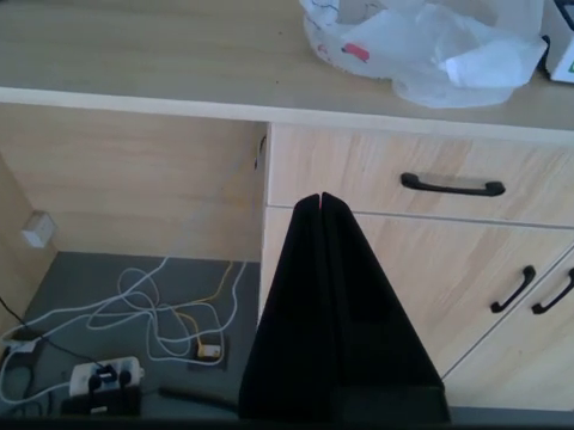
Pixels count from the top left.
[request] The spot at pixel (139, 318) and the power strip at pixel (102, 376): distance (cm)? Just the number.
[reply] 20.2
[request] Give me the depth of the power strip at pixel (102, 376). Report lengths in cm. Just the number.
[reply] 106.3
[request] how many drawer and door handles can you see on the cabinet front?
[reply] Three handles
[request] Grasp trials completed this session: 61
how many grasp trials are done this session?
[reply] 61 grasp trials have been completed this session.
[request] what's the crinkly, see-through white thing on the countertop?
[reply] A plastic bag
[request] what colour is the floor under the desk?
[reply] The floor is dark grey.
